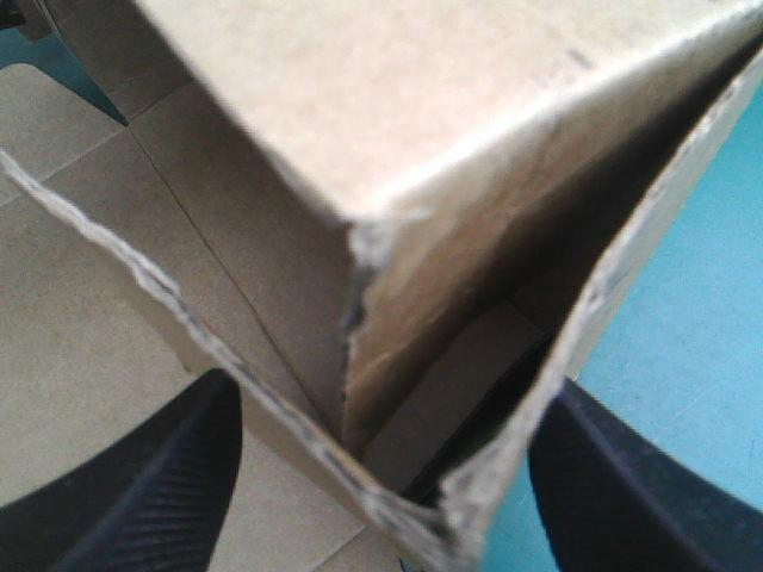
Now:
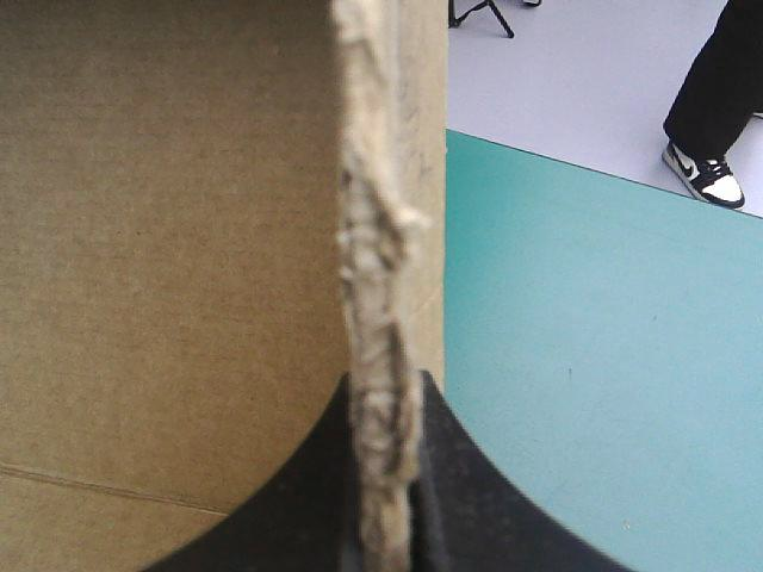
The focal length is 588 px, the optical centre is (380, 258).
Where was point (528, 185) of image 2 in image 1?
out of view
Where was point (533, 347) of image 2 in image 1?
out of view
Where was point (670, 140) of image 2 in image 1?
out of view
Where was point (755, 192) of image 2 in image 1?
out of view
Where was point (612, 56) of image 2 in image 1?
out of view
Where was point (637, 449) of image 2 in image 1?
out of view
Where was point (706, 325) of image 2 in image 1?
out of view
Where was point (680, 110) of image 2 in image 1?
out of view
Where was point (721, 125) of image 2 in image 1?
out of view
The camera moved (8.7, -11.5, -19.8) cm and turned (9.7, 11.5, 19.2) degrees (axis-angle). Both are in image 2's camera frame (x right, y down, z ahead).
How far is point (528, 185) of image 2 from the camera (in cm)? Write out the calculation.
Match in image 1: out of view, so can't triangulate
Depth by eye ≈ 59.3 cm
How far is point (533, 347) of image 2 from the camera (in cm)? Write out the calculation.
Match in image 1: out of view, so can't triangulate
Depth by eye ≈ 50.3 cm
